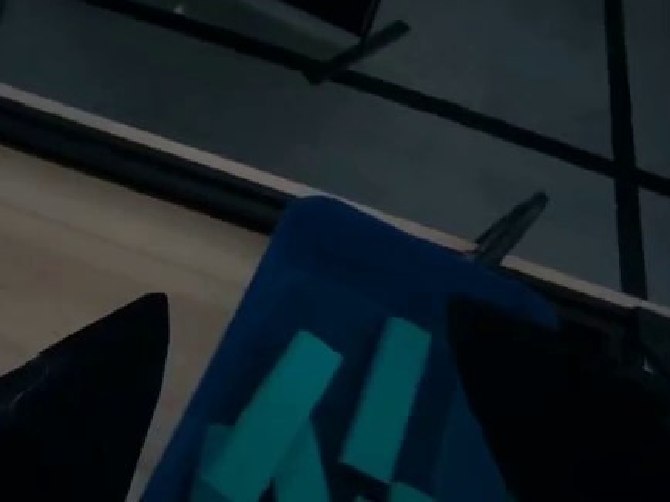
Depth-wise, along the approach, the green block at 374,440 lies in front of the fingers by 8.3 centimetres.
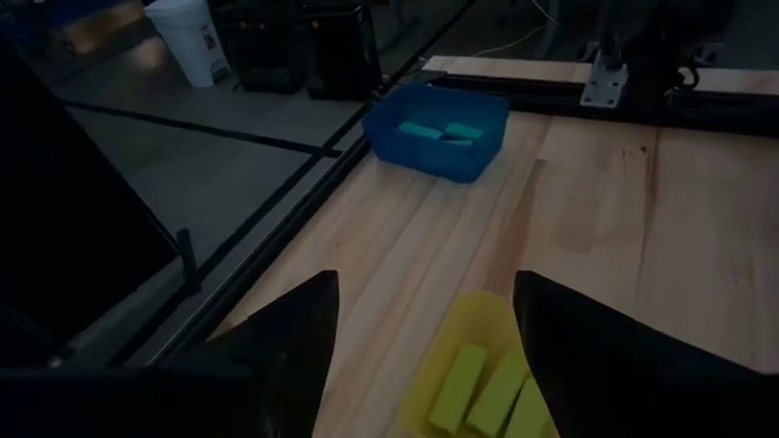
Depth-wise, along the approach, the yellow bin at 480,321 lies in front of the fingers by 20.0 centimetres.
